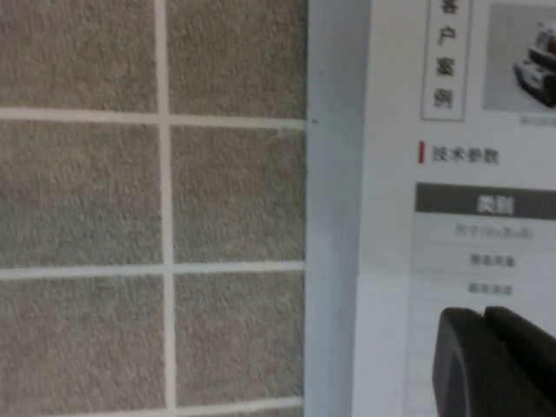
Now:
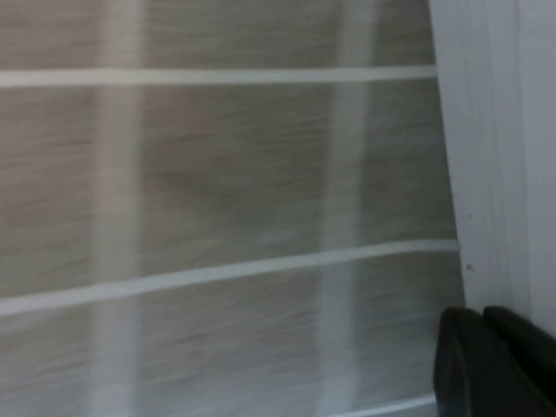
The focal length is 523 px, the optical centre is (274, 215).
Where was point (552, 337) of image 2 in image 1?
on the gripper
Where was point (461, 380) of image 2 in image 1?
on the gripper
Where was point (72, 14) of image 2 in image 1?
out of view
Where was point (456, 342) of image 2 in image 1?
on the gripper
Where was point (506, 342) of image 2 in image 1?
on the gripper
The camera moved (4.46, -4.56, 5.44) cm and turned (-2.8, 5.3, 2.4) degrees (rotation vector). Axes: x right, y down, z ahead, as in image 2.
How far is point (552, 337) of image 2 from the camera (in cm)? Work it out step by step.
Match in image 1: it moves with the camera, so can't triangulate
Depth ≈ 9.8 cm
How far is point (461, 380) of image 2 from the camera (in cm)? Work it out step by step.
Match in image 1: it moves with the camera, so can't triangulate
Depth ≈ 9.6 cm
